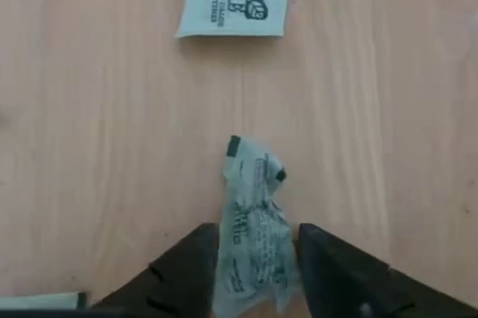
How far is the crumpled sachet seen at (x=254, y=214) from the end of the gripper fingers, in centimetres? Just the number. 0.7
